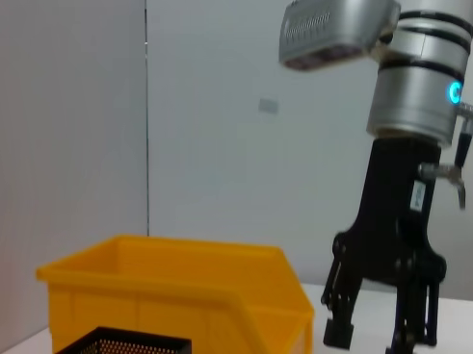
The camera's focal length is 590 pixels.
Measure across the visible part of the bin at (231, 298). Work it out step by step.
True size ≈ 23.5 cm
Edge pixels: (48, 293), (305, 296)
Size in the image = √((305 − 48)² + (296 − 293)²) = 257 px
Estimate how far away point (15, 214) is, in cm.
65.0
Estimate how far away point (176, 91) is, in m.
0.92
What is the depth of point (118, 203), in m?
0.86
